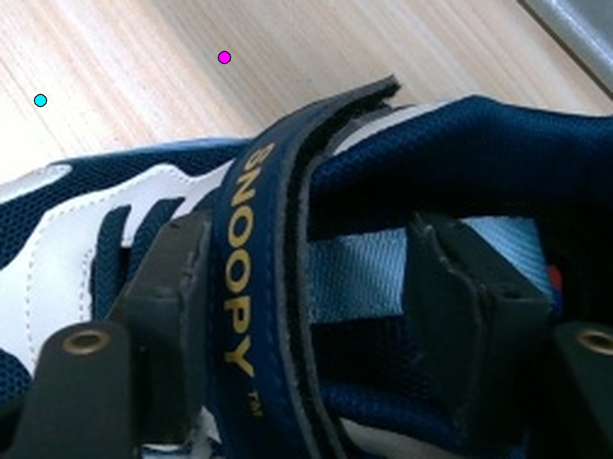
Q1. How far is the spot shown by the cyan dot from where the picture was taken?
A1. 0.18 m

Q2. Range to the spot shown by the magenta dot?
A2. 0.19 m

